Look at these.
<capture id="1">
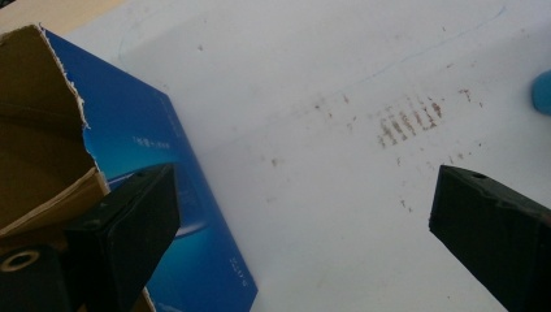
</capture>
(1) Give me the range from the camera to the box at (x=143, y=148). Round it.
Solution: 0.22 metres
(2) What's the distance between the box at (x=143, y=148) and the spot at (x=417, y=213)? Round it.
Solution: 0.27 metres
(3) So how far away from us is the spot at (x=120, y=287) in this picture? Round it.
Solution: 0.06 metres
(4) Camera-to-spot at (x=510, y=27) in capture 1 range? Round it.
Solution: 0.29 metres
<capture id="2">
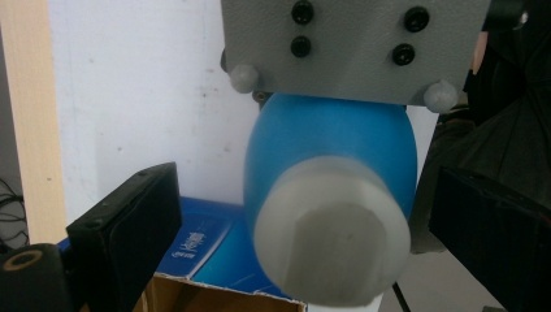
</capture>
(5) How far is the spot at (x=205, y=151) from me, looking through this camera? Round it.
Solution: 0.39 metres
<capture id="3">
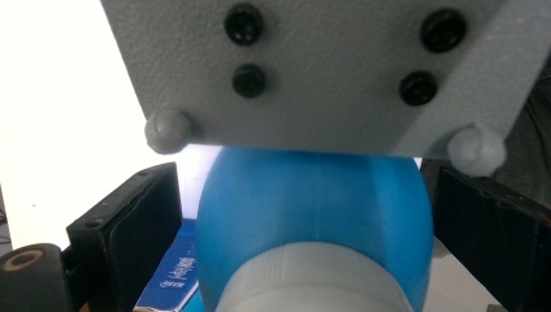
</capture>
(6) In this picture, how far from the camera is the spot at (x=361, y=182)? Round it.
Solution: 0.07 metres
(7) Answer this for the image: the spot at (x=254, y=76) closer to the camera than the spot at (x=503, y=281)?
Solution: yes
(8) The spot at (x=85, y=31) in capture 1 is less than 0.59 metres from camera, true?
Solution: yes
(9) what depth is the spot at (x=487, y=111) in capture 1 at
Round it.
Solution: 0.29 metres
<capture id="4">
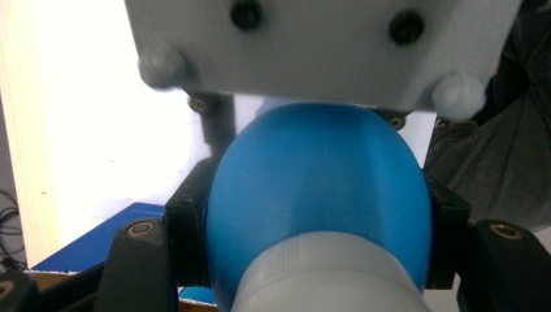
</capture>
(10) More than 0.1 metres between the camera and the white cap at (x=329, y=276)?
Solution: no
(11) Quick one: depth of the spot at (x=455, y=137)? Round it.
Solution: 0.51 metres
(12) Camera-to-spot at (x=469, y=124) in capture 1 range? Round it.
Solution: 0.29 metres
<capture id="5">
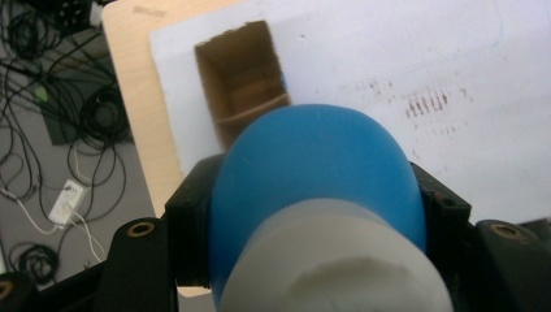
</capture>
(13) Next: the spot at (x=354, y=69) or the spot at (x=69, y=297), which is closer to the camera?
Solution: the spot at (x=69, y=297)
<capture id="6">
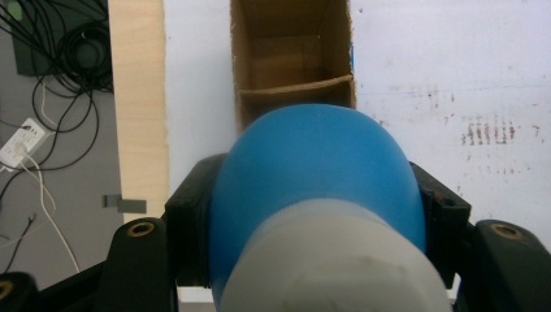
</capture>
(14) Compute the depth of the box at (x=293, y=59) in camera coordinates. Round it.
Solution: 0.39 metres
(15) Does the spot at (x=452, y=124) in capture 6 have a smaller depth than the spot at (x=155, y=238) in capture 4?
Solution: no
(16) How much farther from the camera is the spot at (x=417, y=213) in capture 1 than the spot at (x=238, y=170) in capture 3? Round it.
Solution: 0.22 metres
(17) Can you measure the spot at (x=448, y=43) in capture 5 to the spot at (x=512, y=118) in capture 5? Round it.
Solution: 0.17 metres
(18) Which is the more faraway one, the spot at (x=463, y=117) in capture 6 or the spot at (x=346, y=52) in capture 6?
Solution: the spot at (x=463, y=117) in capture 6
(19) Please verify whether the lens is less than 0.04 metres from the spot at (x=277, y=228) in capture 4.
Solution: no
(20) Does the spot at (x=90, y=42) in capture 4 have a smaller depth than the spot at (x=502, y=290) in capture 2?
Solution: no
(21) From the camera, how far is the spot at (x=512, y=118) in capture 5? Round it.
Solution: 0.47 metres
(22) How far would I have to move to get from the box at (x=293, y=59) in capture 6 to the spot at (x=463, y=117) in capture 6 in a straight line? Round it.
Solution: 0.25 metres
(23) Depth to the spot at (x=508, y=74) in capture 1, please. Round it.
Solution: 0.29 metres
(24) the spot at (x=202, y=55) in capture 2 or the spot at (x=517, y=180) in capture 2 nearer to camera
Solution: the spot at (x=202, y=55) in capture 2
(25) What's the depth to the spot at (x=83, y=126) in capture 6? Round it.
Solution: 1.10 metres
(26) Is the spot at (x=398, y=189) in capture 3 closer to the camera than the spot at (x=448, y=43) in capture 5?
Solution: yes
